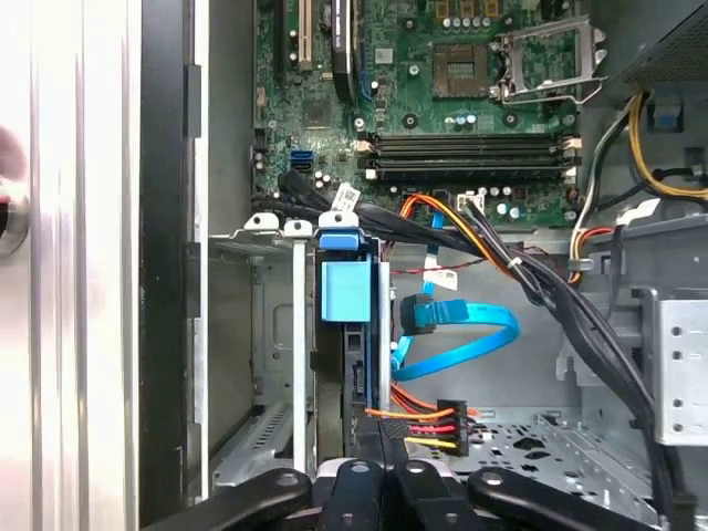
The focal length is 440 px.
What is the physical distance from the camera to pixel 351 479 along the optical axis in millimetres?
110

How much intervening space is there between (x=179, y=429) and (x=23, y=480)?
29.6cm

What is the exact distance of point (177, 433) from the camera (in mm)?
178

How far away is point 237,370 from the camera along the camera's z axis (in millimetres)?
300

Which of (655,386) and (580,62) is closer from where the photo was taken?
(655,386)

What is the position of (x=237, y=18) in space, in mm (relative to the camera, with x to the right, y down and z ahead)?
(-79, -174, 301)

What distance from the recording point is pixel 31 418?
36.3 centimetres

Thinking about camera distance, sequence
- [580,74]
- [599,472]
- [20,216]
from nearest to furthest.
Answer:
[599,472], [580,74], [20,216]

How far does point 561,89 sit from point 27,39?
1.427 ft

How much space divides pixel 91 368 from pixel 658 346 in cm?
39.2

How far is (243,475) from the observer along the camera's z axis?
8.02 inches

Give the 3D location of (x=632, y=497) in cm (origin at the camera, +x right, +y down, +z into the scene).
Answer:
(13.9, 11.2, 21.5)

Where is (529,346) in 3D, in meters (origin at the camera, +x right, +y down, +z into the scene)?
(0.139, 0.060, 0.342)

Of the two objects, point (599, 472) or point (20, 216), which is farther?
point (20, 216)

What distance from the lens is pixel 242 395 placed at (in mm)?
307

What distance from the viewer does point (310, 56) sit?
325 mm

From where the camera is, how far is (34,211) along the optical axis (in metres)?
0.37

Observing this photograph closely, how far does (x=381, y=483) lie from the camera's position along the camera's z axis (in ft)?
0.36

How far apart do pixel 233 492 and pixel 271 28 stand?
338 mm

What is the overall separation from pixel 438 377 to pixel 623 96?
250mm

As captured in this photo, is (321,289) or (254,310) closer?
(321,289)

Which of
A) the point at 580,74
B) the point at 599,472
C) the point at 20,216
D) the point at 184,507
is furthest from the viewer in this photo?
the point at 20,216

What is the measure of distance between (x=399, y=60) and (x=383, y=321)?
0.23 m
